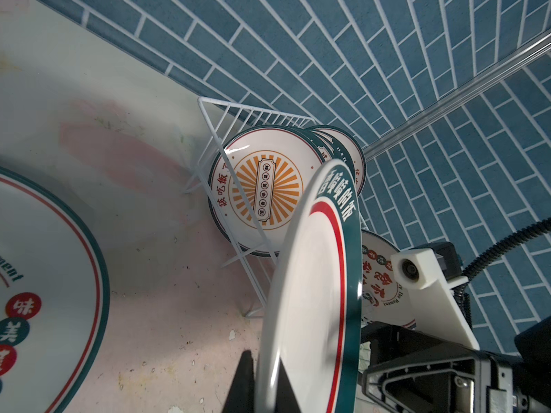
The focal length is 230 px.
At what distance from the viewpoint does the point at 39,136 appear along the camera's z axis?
0.224m

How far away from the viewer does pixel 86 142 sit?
257 mm

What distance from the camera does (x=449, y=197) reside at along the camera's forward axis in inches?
26.55

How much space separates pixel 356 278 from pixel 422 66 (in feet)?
1.921

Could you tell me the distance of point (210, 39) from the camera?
408 mm

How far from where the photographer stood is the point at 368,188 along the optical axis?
820mm

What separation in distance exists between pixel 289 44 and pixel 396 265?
0.412 meters

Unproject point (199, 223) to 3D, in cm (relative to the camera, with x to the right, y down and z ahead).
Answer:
(-11.0, 2.5, 32.5)

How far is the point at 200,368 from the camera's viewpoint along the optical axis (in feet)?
0.794

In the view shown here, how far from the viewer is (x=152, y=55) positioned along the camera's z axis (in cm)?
40.4

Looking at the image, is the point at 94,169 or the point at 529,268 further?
the point at 529,268

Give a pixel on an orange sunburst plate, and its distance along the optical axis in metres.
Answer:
[258, 189], 0.353 metres

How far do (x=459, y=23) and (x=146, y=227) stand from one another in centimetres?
68.0

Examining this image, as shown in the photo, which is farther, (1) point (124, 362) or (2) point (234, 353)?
(2) point (234, 353)

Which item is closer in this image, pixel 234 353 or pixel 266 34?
pixel 234 353

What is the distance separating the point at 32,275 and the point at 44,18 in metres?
0.310

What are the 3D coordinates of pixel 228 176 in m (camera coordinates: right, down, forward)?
(-0.072, -0.040, 0.348)

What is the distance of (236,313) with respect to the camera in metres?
0.307
